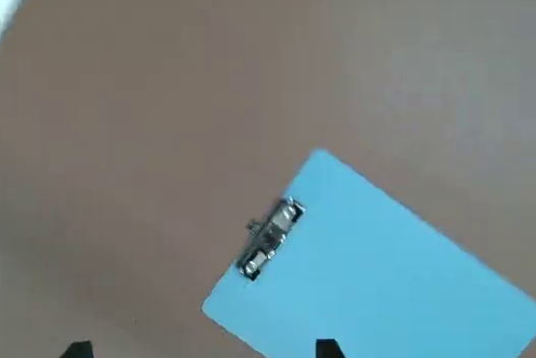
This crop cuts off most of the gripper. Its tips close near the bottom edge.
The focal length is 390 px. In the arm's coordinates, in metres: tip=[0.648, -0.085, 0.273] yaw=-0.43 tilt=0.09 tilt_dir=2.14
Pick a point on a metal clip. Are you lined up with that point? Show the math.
Metal clip: at (270, 232)
Going straight down, the gripper lands at: (240, 240)
Offset right in the picture ≈ 0.032 m
Offset up in the picture ≈ 0.009 m
Picture right, in the arm's axes = (cos(yaw), sin(yaw)) = (cos(-0.43), sin(-0.43)) = (0.909, -0.417)
Picture up, in the arm's axes = (-sin(yaw), cos(yaw)) = (0.417, 0.909)
Move = offset right × picture right + offset up × picture up = 0.032 × (0.909, -0.417) + 0.009 × (0.417, 0.909) = (0.033, -0.005) m
Goal = tip + move = (0.648, -0.085) + (0.033, -0.005) = (0.681, -0.090) m
Distance to move = √(0.033² + (-0.005)²) = 0.033 m
Lined up (within 0.02 m)? 0.033 ≥ 0.02, so no
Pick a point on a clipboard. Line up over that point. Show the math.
Clipboard: at (429, 325)
Going straight down, the gripper lands at: (240, 240)
Offset right in the picture ≈ 0.199 m
Offset up in the picture ≈ -0.090 m
Picture right, in the arm's axes = (cos(yaw), sin(yaw)) = (cos(-0.43), sin(-0.43)) = (0.909, -0.417)
Picture up, in the arm's axes = (-sin(yaw), cos(yaw)) = (0.417, 0.909)
Move = offset right × picture right + offset up × picture up = 0.199 × (0.909, -0.417) + (-0.090) × (0.417, 0.909) = (0.143, -0.165) m
Goal = tip + move = (0.648, -0.085) + (0.143, -0.165) = (0.791, -0.250) m
Distance to move = √(0.143² + (-0.165)²) = 0.218 m
Lined up before the move (within 0.02 m)? 0.218 ≥ 0.02, so no
